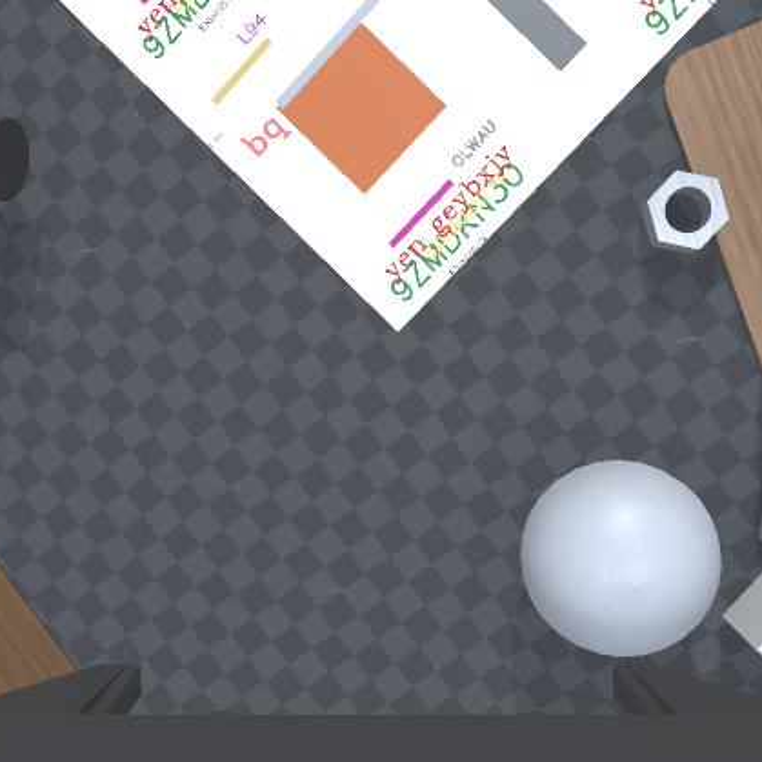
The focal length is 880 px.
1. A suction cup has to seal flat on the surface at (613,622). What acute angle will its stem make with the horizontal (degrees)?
Roughly 61 degrees
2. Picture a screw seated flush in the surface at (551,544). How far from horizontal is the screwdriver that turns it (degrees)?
Roughly 38 degrees
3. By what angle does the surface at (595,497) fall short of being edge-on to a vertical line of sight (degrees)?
Roughly 37 degrees
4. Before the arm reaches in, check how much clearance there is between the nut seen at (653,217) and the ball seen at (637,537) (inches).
Roughly 3.2in
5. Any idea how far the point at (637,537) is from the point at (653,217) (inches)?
Roughly 4.7in
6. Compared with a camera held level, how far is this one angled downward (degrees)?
Roughly 84 degrees
